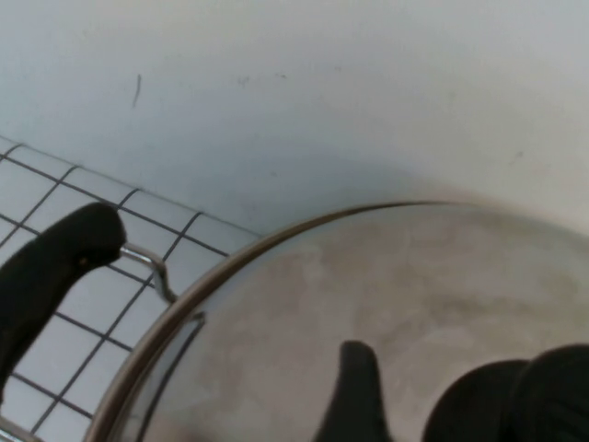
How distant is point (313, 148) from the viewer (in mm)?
296

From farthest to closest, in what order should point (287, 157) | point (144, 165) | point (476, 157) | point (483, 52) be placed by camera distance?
point (144, 165), point (287, 157), point (476, 157), point (483, 52)

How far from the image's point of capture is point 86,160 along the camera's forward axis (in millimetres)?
404

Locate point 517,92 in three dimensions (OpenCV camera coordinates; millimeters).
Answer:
(87, -55, 219)

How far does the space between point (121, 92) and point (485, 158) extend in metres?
0.204

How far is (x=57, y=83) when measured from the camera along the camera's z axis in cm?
34.5

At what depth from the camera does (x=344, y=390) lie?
9.3 centimetres

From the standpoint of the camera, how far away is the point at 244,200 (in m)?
0.362

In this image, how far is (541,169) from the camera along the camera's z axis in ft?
0.807

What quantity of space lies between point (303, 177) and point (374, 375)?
0.226 metres

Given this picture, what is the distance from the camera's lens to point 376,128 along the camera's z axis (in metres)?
0.266

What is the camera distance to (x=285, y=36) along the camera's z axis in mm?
245

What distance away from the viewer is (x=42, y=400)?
1.008ft

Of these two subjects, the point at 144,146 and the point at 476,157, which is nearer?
the point at 476,157

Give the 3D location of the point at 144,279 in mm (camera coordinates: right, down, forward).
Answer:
(-95, 30, 357)

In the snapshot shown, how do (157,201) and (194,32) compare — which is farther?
(157,201)

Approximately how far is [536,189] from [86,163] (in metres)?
0.302

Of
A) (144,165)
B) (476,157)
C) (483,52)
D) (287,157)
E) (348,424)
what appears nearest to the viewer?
(348,424)

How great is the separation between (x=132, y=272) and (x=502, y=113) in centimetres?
24.0

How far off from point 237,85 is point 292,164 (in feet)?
0.181

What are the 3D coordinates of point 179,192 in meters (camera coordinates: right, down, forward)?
(-0.078, -0.028, 0.385)

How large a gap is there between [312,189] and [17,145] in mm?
246
